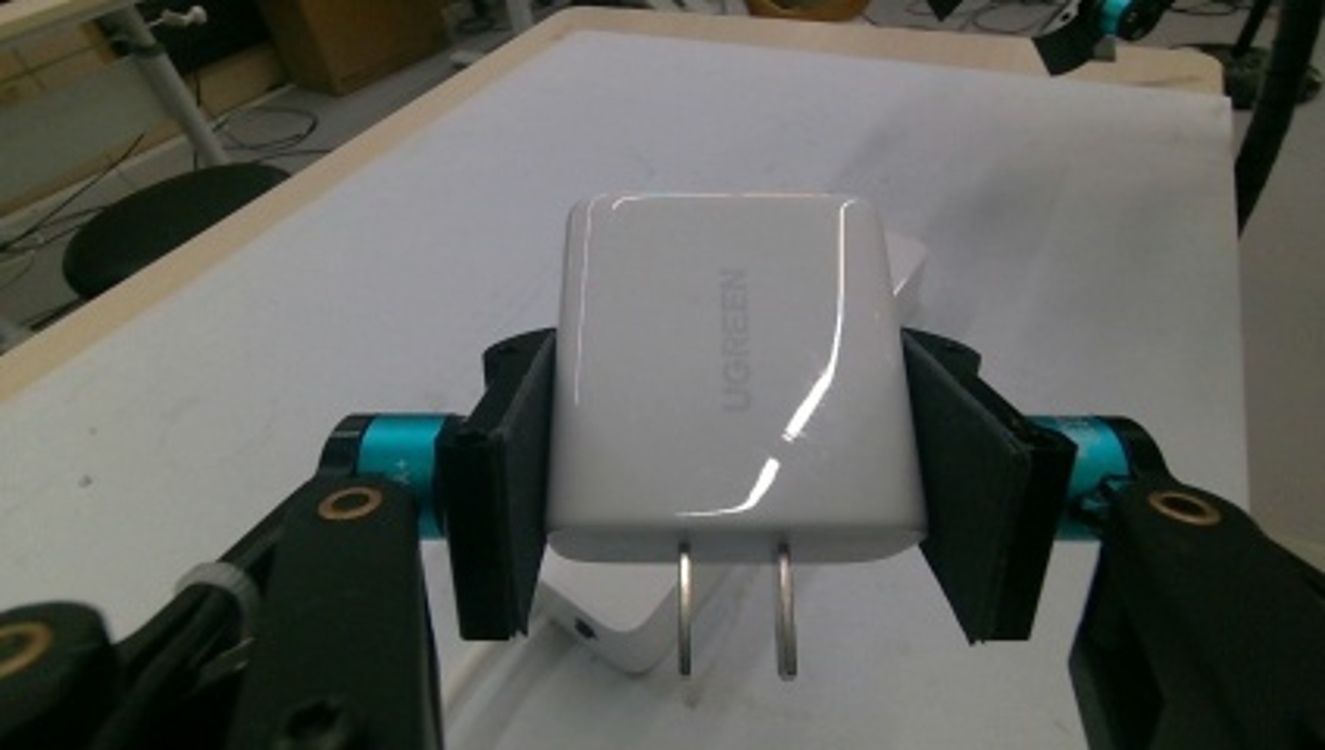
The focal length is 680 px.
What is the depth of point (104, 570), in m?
0.253
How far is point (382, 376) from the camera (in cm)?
31.7
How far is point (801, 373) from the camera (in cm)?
9.4
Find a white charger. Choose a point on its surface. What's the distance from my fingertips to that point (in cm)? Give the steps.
Where the fingertips would meet: pixel (724, 413), depth ≈ 11.2 cm
White charger: pixel (732, 442), depth ≈ 9.1 cm
Forward = object depth − fingertip depth = 9.1 − 11.2 = -2.1 cm
Right of the fingertips ≈ -0.1 cm
Down from the fingertips ≈ 0.3 cm
Distance = √(forward² + right² + down²) = √((-2.1)² + (-0.1)² + 0.3²) = 2.1 cm
